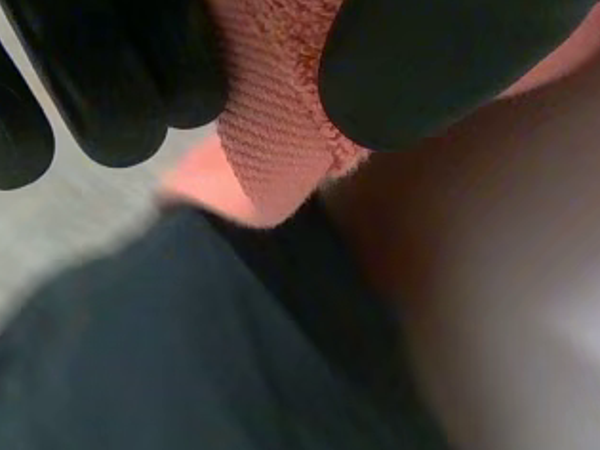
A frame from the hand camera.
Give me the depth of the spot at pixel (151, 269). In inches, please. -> It's about 11.0 inches away.
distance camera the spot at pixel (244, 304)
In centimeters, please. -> Roughly 26.3 centimeters from the viewpoint.
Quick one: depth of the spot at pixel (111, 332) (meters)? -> Maybe 0.263 meters.
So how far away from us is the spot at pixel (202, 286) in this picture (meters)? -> 0.268 meters from the camera.
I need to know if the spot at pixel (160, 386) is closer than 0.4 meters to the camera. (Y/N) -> Y
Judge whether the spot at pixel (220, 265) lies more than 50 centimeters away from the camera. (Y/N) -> N
